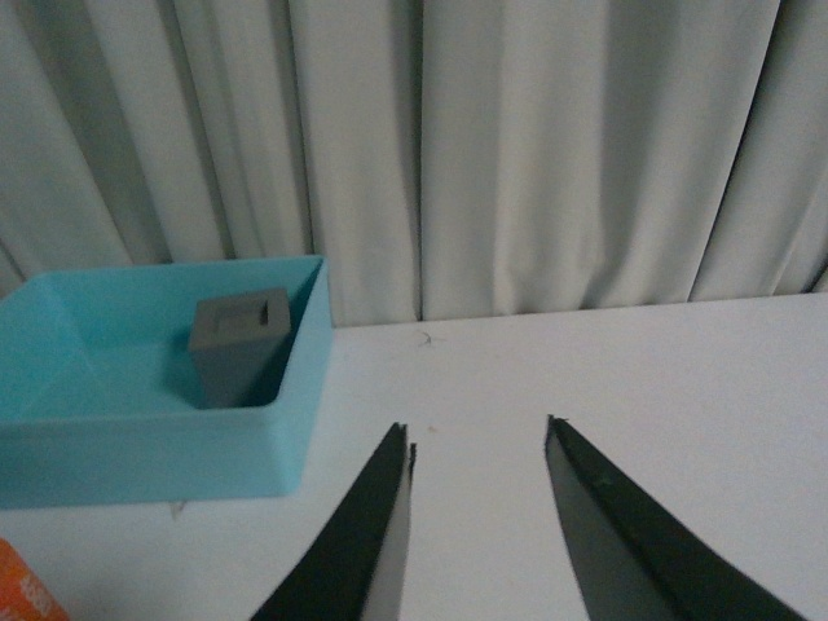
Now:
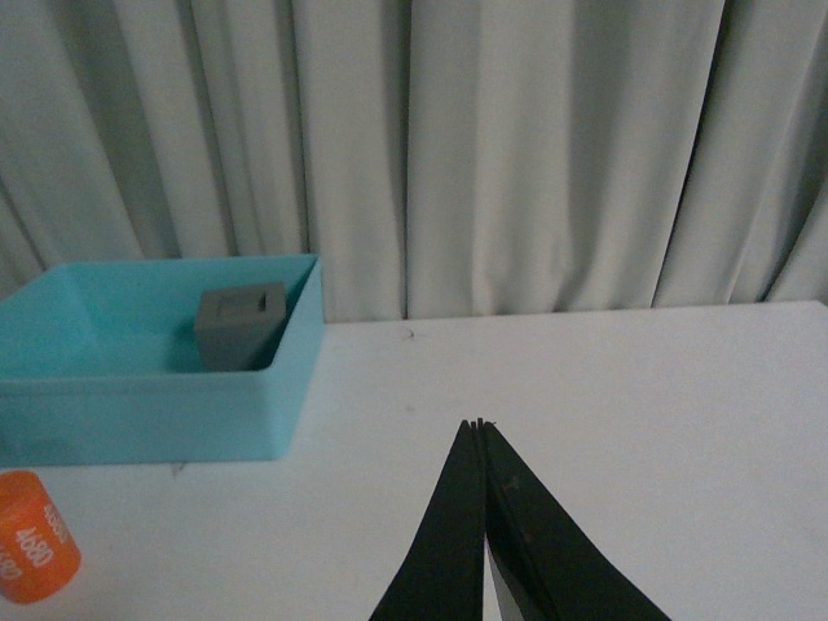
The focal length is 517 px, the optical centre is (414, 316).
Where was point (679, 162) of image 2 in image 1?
[730, 143]
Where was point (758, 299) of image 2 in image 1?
[806, 289]
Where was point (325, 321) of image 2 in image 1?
[333, 326]
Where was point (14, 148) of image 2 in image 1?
out of view
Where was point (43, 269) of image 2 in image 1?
[22, 279]
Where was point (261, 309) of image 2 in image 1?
[263, 322]
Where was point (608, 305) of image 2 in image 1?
[642, 301]
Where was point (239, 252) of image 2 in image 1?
[236, 254]
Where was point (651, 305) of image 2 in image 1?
[688, 299]
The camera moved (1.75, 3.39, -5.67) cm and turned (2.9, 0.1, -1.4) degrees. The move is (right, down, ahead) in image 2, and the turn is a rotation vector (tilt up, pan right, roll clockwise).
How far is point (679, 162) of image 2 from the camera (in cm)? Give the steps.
Match in image 1: (730, 143)
Lens distortion: small
Without the rotation = (730, 143) rotated by (-2.9, -0.1, 1.4) degrees = (728, 179)
Shift in x = 728 - 679 = 49 px
Pixels from centre = 728 - 414 = 314 px
Depth = (focal length × move right - pixels from centre × move ahead) / shift = (517 × 1.75 - 314 × (-5.67)) / 49 = (904.75 - (-1780.38)) / 49 = 2685.13 / 49 = 54.8 cm
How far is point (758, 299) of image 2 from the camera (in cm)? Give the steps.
Match in image 1: (806, 289)
Lens distortion: small
Without the rotation = (806, 289) rotated by (-2.9, -0.1, 1.4) degrees = (804, 325)
Shift in x = 804 - 758 = 46 px
Pixels from centre = 804 - 414 = 390 px
Depth = (focal length × move right - pixels from centre × move ahead) / shift = (517 × 1.75 - 390 × (-5.67)) / 46 = (904.75 - (-2211.3)) / 46 = 3116.05 / 46 = 67.7 cm
